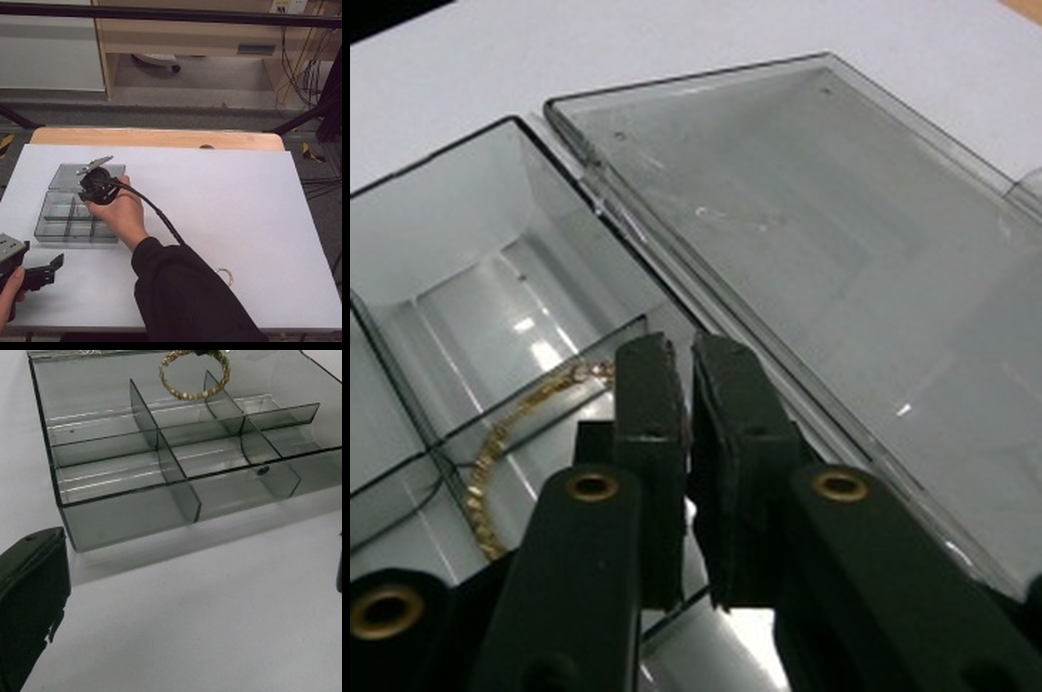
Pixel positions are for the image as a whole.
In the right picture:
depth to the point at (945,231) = 0.197 m
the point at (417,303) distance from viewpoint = 0.179 m
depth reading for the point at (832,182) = 0.202 m
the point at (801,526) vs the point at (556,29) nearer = the point at (801,526)
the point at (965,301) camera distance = 0.183 m
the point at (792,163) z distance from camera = 0.203 m
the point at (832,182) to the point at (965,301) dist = 0.054 m
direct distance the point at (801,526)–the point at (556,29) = 0.242 m
